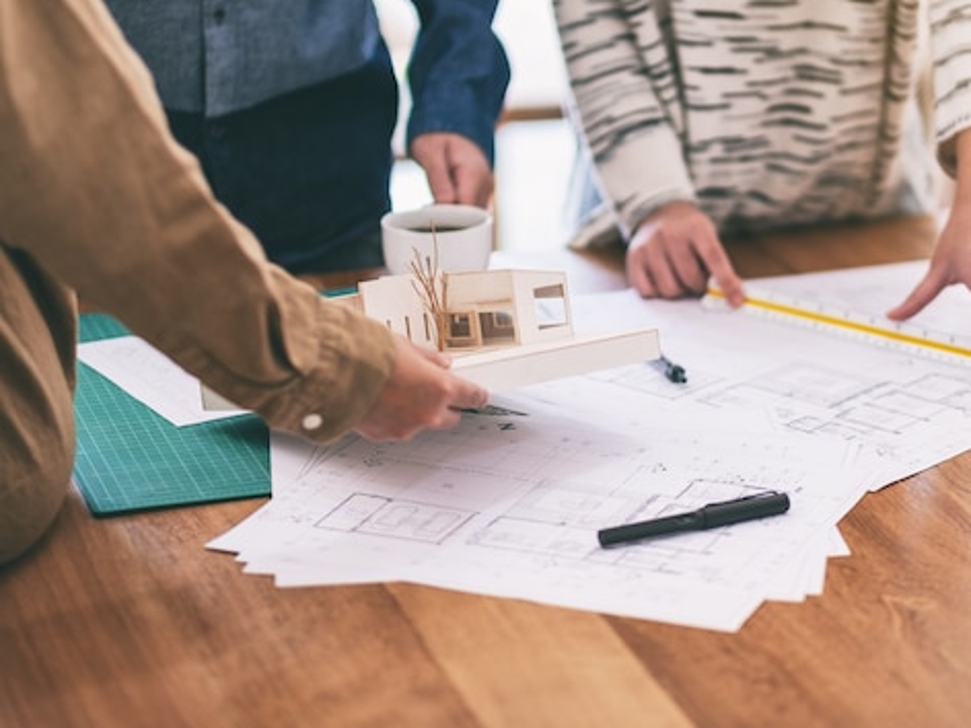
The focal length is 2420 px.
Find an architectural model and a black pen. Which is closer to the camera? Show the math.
Architectural model: pixel (498, 323), depth ≈ 177.0 cm
Black pen: pixel (700, 519), depth ≈ 159.2 cm
Depths: 159.2 < 177.0
Closer to the camera: black pen
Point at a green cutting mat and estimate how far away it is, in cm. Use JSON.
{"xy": [157, 447], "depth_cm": 171.4}
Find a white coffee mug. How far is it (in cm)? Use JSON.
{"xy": [437, 239], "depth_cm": 188.4}
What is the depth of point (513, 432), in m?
1.738
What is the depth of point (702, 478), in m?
1.659
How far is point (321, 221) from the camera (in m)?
2.225
